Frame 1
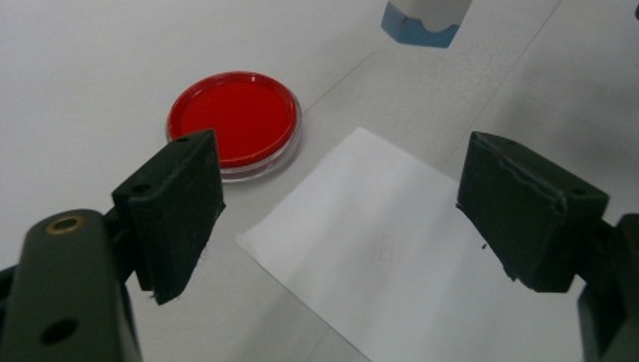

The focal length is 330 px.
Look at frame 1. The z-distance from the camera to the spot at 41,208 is 173 millimetres.
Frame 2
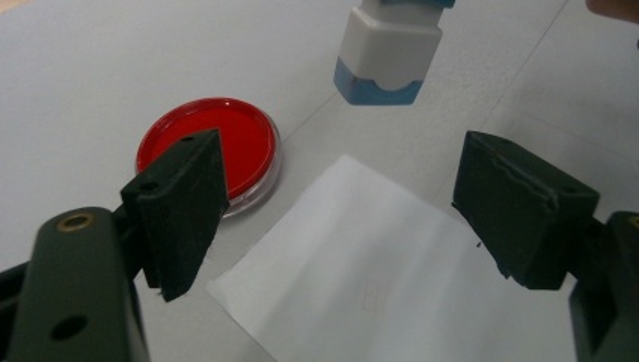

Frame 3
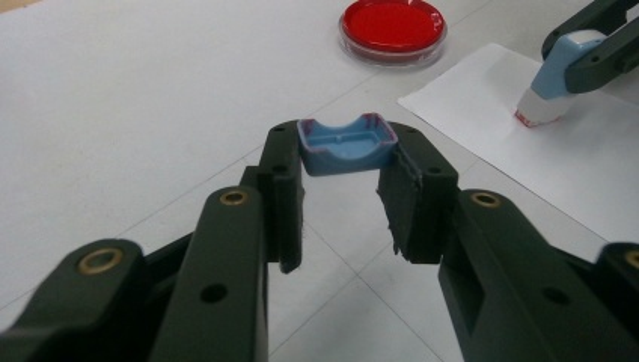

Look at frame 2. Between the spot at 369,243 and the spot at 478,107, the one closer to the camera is the spot at 369,243.
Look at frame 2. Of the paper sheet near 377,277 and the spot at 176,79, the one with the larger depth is the spot at 176,79.
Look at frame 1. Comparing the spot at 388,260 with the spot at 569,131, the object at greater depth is the spot at 569,131.
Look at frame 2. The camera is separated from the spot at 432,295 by 150 millimetres.
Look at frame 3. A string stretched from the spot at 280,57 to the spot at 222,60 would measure 43 millimetres.
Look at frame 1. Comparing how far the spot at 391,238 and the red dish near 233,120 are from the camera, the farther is the red dish near 233,120.
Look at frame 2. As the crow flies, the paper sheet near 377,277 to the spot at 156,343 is 102 millimetres.
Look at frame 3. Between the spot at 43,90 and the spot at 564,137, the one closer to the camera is the spot at 564,137.
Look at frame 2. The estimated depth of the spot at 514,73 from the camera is 237 millimetres.
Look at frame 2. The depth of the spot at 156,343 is 140 millimetres.
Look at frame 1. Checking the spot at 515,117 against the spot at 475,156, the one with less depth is the spot at 475,156.
